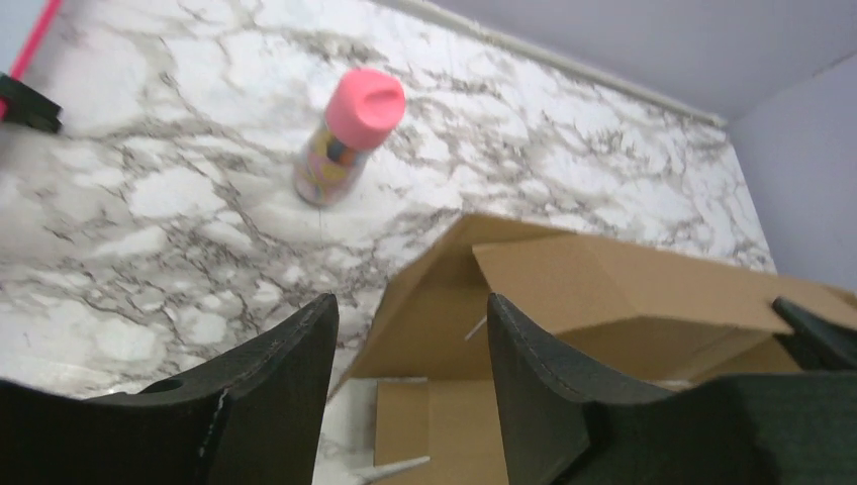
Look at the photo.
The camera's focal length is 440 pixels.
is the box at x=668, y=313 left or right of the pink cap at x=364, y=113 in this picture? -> right
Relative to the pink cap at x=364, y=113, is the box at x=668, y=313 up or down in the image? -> down
